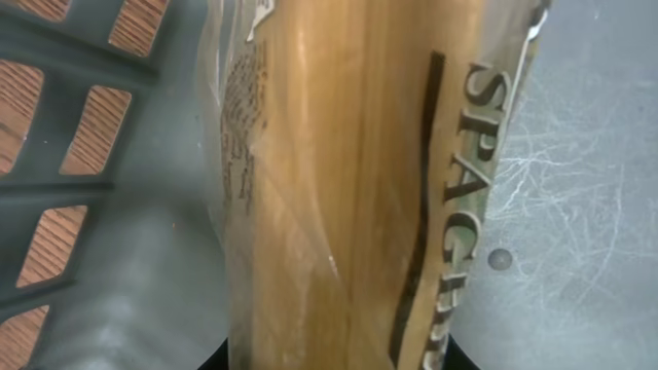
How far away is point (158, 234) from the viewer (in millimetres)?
113

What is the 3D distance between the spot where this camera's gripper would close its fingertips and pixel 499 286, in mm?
51

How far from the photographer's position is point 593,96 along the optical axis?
0.295 feet

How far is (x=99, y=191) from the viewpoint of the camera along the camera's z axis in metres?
0.10

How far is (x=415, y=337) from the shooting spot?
0.198ft

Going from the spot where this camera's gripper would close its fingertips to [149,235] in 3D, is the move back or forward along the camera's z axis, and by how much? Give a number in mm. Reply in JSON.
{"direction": "forward", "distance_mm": 18}

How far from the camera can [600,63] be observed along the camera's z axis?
0.09 meters

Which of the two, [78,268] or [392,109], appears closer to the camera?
[392,109]

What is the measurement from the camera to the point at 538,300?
0.10 metres

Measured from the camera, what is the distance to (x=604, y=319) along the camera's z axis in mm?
95

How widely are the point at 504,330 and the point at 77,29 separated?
0.14m

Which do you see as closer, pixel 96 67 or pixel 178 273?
pixel 96 67

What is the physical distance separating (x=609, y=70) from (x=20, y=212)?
0.16 meters

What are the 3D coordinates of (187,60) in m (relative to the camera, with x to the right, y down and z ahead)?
(-0.043, -0.038, 0.099)

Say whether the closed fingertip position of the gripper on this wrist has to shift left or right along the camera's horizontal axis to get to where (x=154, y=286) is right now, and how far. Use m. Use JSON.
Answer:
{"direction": "left", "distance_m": 0.060}

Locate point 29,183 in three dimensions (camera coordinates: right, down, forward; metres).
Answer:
(-0.075, -0.001, 0.082)

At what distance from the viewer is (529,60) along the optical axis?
0.09 metres

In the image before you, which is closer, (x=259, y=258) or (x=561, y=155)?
(x=259, y=258)

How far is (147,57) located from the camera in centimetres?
9.2

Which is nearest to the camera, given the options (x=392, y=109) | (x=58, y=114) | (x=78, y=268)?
(x=392, y=109)

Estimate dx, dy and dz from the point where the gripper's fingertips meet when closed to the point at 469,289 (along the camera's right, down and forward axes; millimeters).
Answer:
(42, -3, 4)

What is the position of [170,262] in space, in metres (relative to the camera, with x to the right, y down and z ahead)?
(-0.055, 0.026, 0.114)

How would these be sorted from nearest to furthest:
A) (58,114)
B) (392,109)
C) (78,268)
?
(392,109)
(58,114)
(78,268)

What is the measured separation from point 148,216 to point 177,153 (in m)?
0.02

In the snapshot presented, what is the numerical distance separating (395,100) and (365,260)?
26mm

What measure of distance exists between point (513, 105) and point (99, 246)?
13.4 centimetres

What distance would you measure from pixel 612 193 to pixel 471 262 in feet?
0.14
